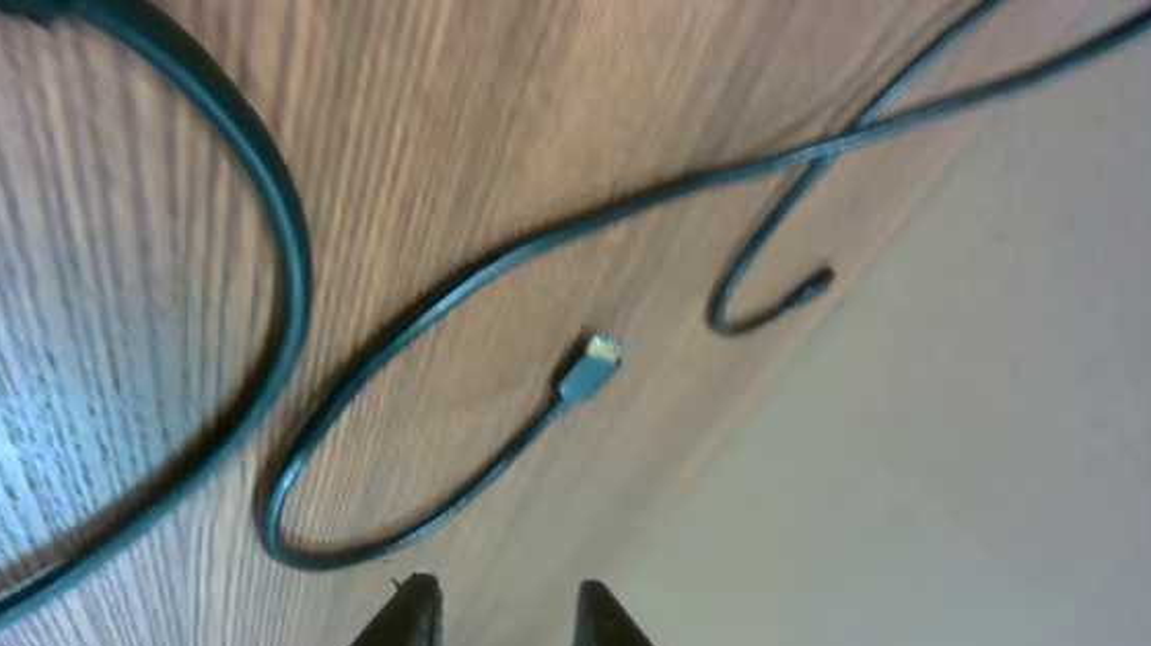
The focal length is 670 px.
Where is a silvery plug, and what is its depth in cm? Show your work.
Location: (589, 371)
Edge pixels: (567, 405), (613, 338)
Span in pixels = sqrt((613 - 567)^2 + (405 - 338)^2) = 81 px
Physical span ≈ 2.8 cm
Distance = focal length * physical span / span in pixels = 670 * 2.8 / 81 = 23.2 cm
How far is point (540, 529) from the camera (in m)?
0.361
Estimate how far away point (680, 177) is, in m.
0.185
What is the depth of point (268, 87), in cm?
9.4
